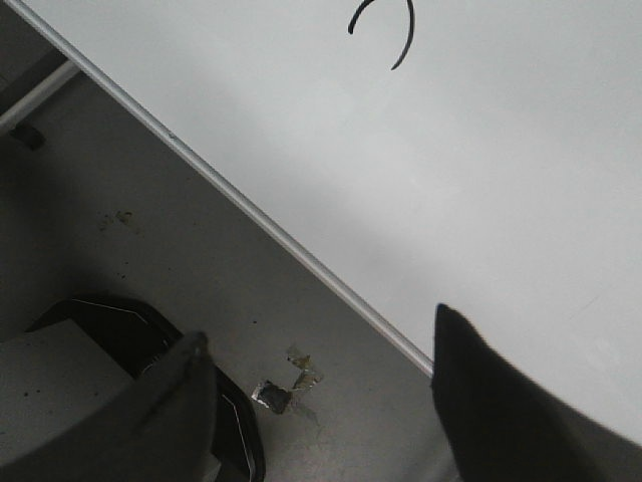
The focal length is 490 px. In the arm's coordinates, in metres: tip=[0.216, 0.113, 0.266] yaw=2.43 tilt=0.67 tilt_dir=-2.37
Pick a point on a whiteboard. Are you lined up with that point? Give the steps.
Whiteboard: at (464, 178)
Going straight down, the gripper lands at: (299, 385)
Error right in the image ≈ 0.108 m
Error up in the image ≈ 0.129 m
Image right, in the arm's axes = (cos(yaw), sin(yaw)) = (cos(2.43), sin(2.43)) = (-0.757, 0.653)
Image up, in the arm's axes = (-sin(yaw), cos(yaw)) = (-0.653, -0.757)
Move = error right × image right + error up × image up = 0.108 × (-0.757, 0.653) + 0.129 × (-0.653, -0.757) = (-0.166, -0.027) m
New position = tip + move = (0.216, 0.113) + (-0.166, -0.027) = (0.050, 0.086) m
Length of the move = √((-0.166)² + (-0.027)²) = 0.168 m
Lined up (within 0.02 m)? 0.168 ≥ 0.02, so no
